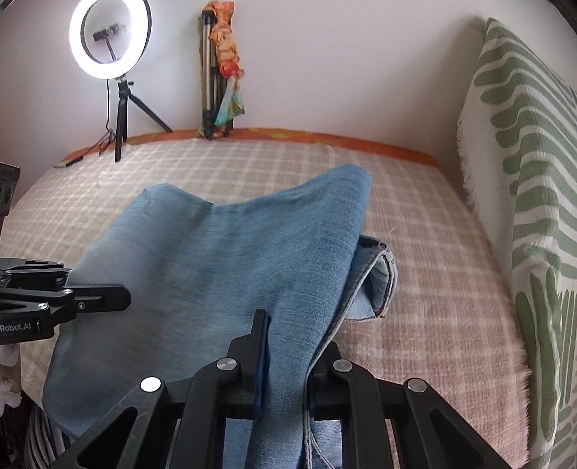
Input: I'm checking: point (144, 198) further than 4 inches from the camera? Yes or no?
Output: yes
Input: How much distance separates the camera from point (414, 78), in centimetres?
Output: It's 40.3 centimetres away.
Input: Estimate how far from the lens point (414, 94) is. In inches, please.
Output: Roughly 16.9 inches from the viewpoint.
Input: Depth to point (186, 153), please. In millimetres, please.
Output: Somewhere near 445 millimetres.
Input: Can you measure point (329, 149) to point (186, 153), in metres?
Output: Around 0.281 metres, point to point.
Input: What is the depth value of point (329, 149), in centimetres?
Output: I'd say 45.6 centimetres.
